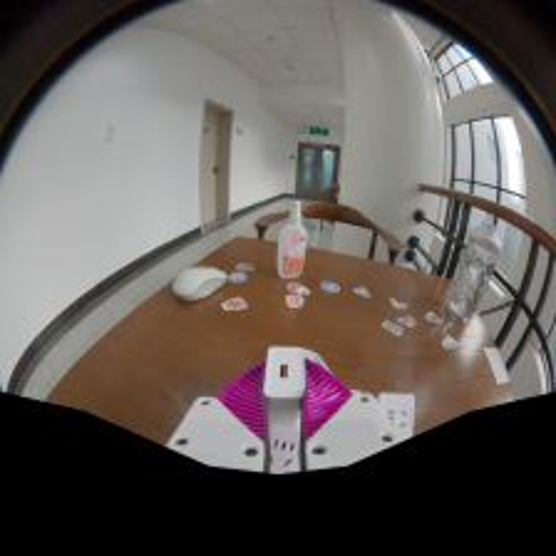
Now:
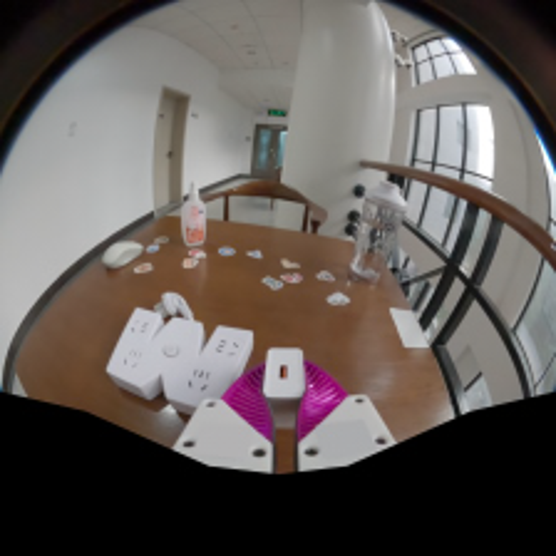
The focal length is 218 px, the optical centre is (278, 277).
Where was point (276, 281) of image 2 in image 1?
[396, 326]
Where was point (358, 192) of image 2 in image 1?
[418, 217]
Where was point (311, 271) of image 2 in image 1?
[420, 313]
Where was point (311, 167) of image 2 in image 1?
[372, 190]
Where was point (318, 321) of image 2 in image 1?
[442, 368]
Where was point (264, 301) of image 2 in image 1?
[393, 351]
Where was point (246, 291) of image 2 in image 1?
[372, 339]
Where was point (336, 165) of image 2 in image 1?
[397, 188]
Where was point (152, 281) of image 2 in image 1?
[254, 325]
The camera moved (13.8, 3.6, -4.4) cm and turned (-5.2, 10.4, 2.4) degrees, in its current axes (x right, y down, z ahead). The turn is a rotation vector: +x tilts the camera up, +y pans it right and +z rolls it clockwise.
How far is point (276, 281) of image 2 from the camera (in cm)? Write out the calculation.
Same point in image 1: (396, 326)
Lens distortion: too large to triangulate
Depth ≈ 39.6 cm
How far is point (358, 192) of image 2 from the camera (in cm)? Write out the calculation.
Same point in image 1: (418, 217)
Lens distortion: too large to triangulate
Depth ≈ 129.5 cm
